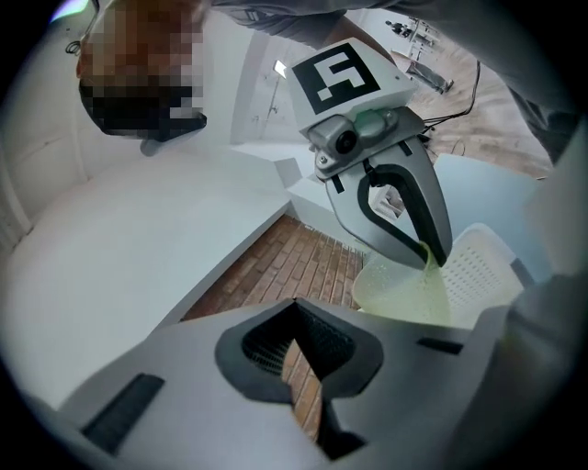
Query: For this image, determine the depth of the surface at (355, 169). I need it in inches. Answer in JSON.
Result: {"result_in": 4.7}
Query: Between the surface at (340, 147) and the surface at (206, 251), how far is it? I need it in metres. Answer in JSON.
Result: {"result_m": 0.569}
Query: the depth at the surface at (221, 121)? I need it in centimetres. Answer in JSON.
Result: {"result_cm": 92.7}
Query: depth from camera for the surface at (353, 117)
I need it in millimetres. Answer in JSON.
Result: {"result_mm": 99}
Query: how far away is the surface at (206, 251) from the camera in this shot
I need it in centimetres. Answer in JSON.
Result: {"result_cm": 49.8}
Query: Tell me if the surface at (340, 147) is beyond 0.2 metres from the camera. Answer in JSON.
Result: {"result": false}
